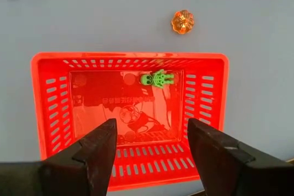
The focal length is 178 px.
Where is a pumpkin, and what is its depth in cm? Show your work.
Pixel: (181, 22)
Edges: (171, 22), (193, 22)
Apparent span = 193 - 171 = 22 px
Physical span ~ 2.4 cm
Depth = focal length * physical span / apparent span = 178 * 2.4 / 22 = 19.4 cm
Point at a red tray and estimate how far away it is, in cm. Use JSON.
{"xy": [51, 103], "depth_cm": 14.0}
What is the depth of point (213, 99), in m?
0.16
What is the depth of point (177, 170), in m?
0.17
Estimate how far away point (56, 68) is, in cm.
14.4
